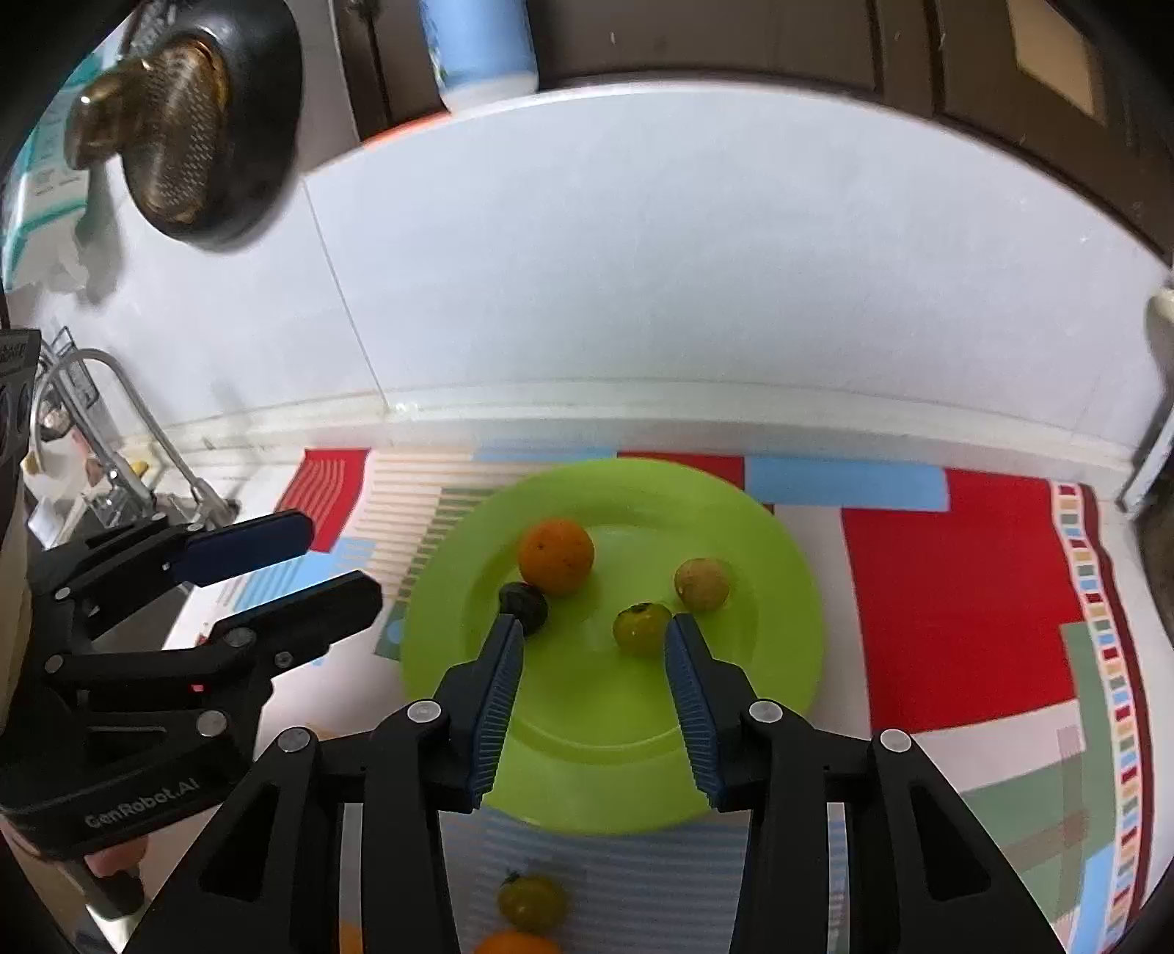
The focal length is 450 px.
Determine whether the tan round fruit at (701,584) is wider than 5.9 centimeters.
no
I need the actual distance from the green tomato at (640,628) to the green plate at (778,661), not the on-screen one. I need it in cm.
about 7.0 centimeters
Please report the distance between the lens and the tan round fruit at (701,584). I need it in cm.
about 21.7 centimeters
